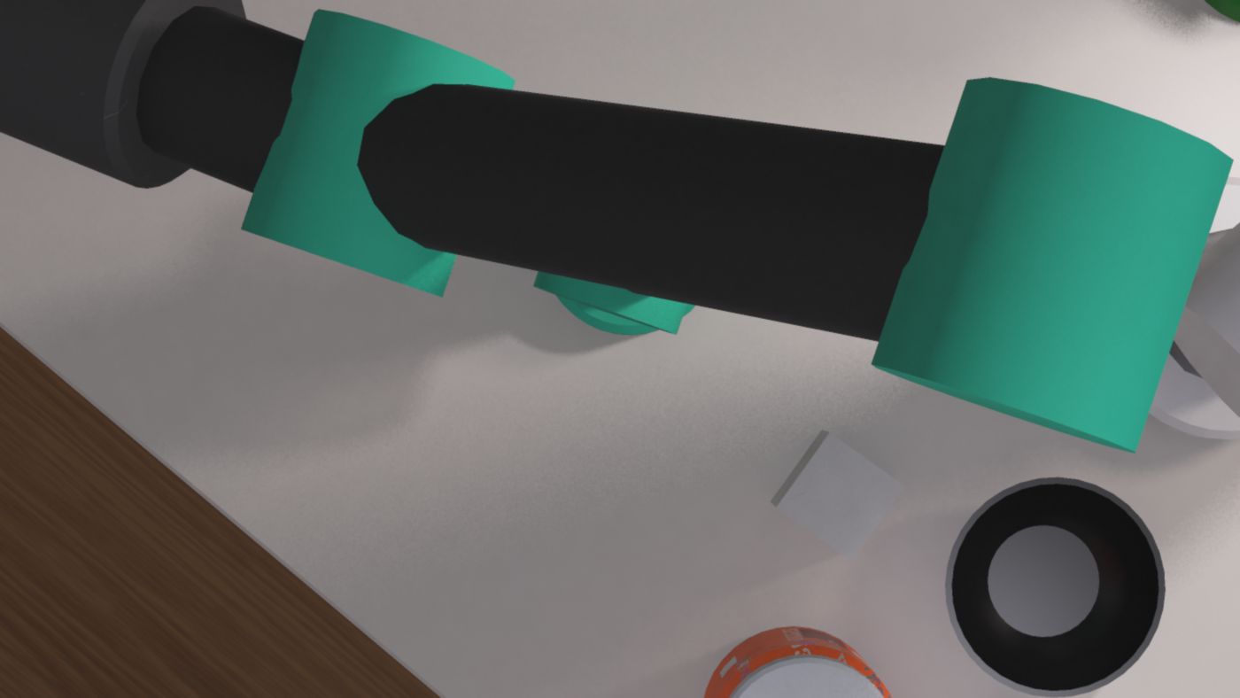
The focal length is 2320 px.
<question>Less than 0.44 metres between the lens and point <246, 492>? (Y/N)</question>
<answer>N</answer>
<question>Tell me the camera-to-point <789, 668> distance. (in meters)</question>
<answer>About 0.991 metres</answer>
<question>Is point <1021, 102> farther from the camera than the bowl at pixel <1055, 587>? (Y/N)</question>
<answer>N</answer>
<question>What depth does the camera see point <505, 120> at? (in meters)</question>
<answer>About 0.622 metres</answer>
